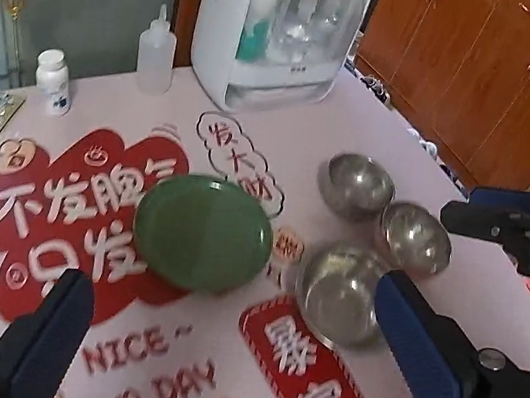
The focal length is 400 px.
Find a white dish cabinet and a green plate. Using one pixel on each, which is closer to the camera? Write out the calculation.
White dish cabinet: at (279, 30), depth ≈ 63.6 cm
Green plate: at (204, 233), depth ≈ 51.3 cm
Comparison: 51.3 < 63.6
Closer: green plate
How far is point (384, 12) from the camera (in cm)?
217.9
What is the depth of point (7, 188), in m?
0.487
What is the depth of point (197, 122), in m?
0.661
